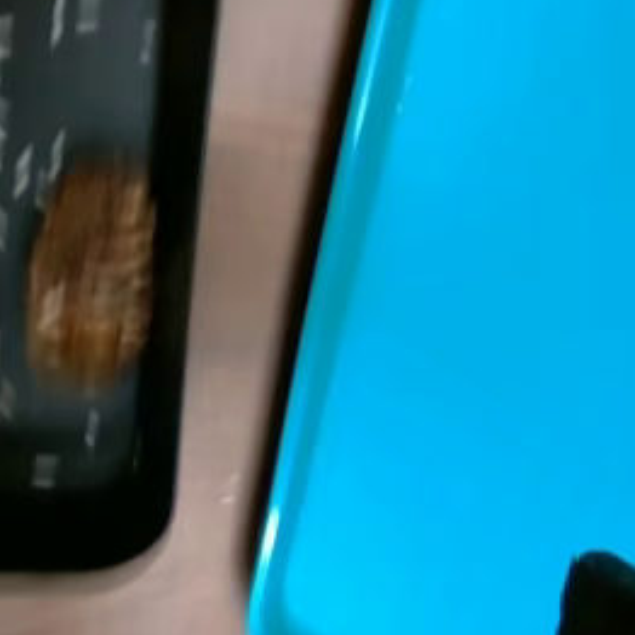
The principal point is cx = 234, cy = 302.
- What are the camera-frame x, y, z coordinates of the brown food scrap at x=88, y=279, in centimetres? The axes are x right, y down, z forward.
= [-3.8, -0.6, 20.7]
